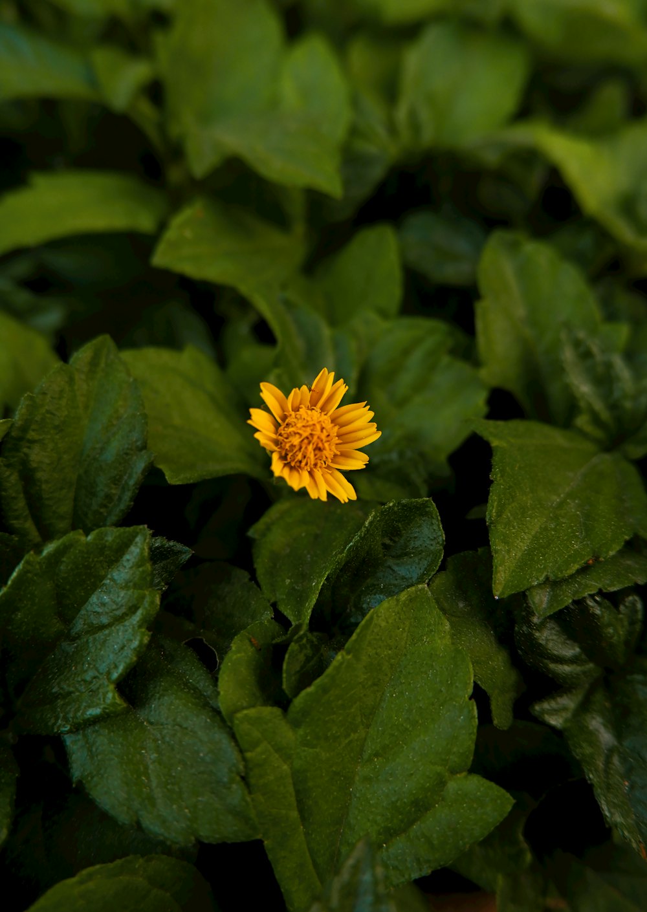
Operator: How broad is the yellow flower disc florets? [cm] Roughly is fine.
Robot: 1 cm
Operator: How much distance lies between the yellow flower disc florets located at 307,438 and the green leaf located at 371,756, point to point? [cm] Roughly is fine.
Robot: 5 cm
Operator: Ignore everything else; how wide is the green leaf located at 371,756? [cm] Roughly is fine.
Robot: 4 cm
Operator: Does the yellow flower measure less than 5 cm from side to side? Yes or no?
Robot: Yes
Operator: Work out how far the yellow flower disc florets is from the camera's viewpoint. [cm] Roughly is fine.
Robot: 19 cm
